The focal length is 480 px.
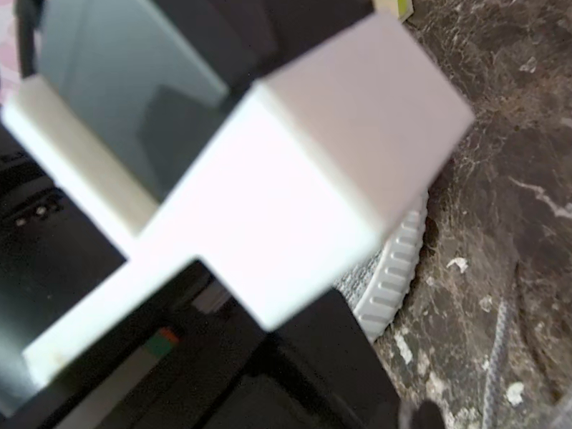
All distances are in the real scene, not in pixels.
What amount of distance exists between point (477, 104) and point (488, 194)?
0.051 meters

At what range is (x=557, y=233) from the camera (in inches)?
7.45

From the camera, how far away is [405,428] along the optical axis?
0.091m

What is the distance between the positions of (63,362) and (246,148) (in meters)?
0.061

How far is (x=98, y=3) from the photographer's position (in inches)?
2.56

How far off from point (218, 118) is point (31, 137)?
0.121 ft

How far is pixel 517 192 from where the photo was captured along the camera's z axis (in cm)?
21.1

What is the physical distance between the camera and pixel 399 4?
1.064ft

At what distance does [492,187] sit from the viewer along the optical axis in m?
0.224

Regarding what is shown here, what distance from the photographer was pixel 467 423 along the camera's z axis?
0.208m

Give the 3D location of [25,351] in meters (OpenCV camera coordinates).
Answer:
(-0.049, 0.024, 0.113)

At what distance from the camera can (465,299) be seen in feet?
0.734

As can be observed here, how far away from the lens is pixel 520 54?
0.744ft

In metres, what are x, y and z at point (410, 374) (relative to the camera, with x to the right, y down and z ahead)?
(0.064, 0.074, 0.243)

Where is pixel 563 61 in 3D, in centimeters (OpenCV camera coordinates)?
(13.3, -6.8, 20.4)
